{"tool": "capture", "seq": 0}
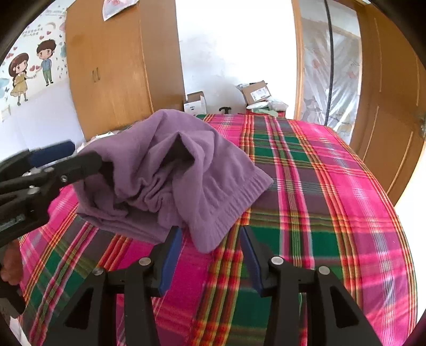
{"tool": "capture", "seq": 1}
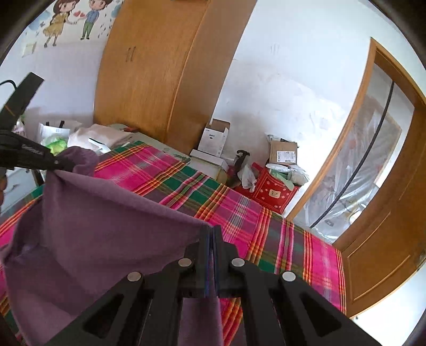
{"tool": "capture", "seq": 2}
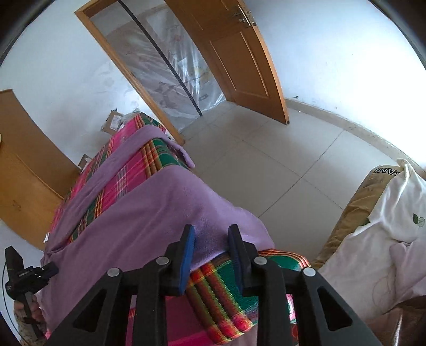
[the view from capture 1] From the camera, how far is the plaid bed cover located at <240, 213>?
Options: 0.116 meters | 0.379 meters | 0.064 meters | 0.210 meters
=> 0.379 meters
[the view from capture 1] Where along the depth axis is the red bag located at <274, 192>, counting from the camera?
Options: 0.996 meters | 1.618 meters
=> 0.996 meters
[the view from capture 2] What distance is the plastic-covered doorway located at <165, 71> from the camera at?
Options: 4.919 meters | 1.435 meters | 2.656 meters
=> 1.435 meters
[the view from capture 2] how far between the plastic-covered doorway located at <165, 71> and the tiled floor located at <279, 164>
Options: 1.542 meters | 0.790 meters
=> 1.542 meters
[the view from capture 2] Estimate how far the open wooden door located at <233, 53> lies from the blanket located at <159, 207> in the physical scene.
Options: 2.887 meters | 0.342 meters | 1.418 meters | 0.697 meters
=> 1.418 meters
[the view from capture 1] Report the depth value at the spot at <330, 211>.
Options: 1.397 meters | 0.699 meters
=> 1.397 meters
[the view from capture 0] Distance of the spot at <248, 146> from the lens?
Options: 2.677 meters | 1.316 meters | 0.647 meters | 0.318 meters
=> 0.318 meters
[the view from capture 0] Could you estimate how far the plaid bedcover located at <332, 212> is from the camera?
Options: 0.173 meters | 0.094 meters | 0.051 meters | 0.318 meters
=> 0.173 meters
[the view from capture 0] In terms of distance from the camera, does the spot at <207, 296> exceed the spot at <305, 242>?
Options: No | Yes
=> No
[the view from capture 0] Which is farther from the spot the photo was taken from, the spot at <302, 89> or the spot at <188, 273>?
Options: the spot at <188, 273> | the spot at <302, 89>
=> the spot at <302, 89>
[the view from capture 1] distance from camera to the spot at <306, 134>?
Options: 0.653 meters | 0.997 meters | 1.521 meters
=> 0.997 meters
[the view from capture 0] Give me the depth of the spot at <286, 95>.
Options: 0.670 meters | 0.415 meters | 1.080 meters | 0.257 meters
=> 1.080 meters
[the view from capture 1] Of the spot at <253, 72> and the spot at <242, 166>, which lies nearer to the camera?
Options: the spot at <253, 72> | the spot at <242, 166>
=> the spot at <253, 72>
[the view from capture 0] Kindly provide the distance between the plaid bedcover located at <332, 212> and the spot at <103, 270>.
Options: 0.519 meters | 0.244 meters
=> 0.244 meters
